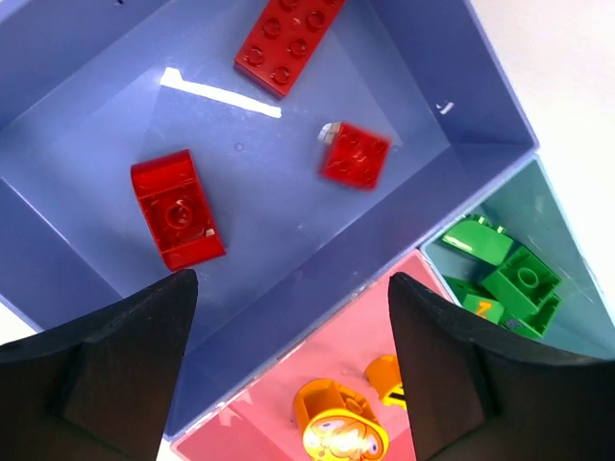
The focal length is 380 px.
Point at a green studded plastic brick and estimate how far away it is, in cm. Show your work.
Position in the image: (524, 282)
Endpoints: (503, 264), (543, 304)
Apparent size = sqrt((543 - 503)^2 + (304 - 264)^2) = 57 px
Physical size: about 3.5 cm
Distance = focal length * physical size / apparent size = 380 * 3.5 / 57 = 23.3 cm
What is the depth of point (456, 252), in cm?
25.1
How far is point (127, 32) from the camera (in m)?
0.19
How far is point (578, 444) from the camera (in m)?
0.05
